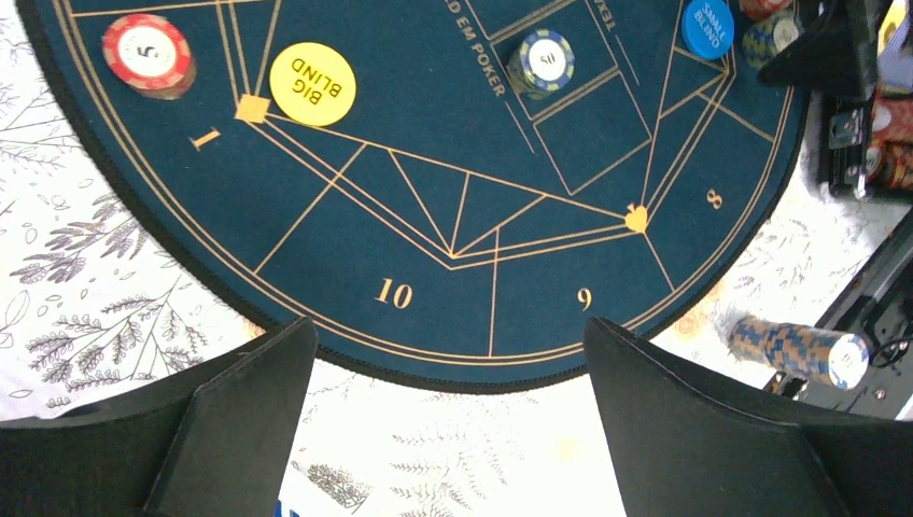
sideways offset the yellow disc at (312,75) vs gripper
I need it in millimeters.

Something like 89 mm to the left.

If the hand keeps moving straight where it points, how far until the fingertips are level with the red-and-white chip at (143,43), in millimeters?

169 mm from the fingertips.

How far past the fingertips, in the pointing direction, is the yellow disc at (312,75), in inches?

Approximately 7.5 in.

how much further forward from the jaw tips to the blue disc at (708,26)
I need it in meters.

Approx. 0.308 m.

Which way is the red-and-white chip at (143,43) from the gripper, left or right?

It's left for the red-and-white chip at (143,43).

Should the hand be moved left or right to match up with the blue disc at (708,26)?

My answer: right.

